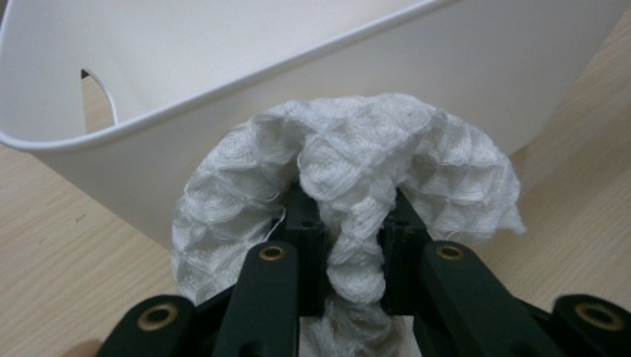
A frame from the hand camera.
At what distance from the camera does the spot at pixel (337,140) appear? About 8.2 cm.
Depth reading at the spot at pixel (350,63)? About 9.4 cm.
Let me check the distance from the spot at pixel (412,162) to the spot at pixel (331,341). About 5.5 cm.
Checking: how far is the spot at pixel (558,139) from the spot at pixel (496,214)? About 17.7 cm.
How far from the camera would you say the spot at pixel (558,139) is? About 22.7 cm.
From the camera, how far is the spot at pixel (331,341)? About 8.5 cm.
Depth to the spot at pixel (369,237), please. About 8.1 cm.
I'd like the distance from the camera to the spot at pixel (412,162). About 9.6 cm.
